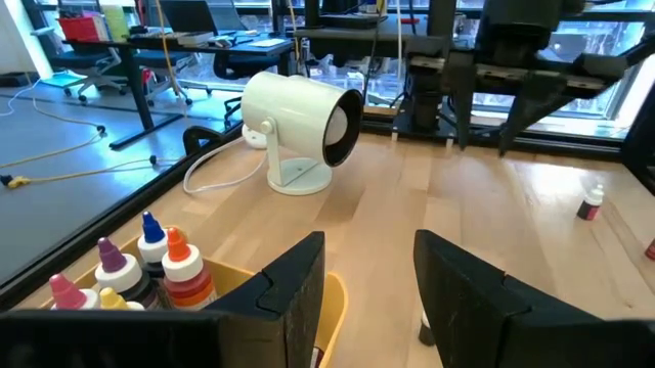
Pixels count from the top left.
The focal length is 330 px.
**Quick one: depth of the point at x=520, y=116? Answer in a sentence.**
The depth at the point at x=520, y=116 is 31.6 cm.

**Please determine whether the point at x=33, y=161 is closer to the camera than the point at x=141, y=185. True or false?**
false

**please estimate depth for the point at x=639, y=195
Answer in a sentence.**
The point at x=639, y=195 has a depth from the camera of 50.9 cm.

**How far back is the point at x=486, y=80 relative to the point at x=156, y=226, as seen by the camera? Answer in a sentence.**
The range offset of the point at x=486, y=80 beyond the point at x=156, y=226 is 4.9 cm.

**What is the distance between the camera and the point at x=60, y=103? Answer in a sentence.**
The estimated depth of the point at x=60, y=103 from the camera is 355.4 cm.

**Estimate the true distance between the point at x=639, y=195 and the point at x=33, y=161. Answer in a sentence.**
In the real scene, the point at x=639, y=195 and the point at x=33, y=161 are separated by 338.6 cm, point to point.

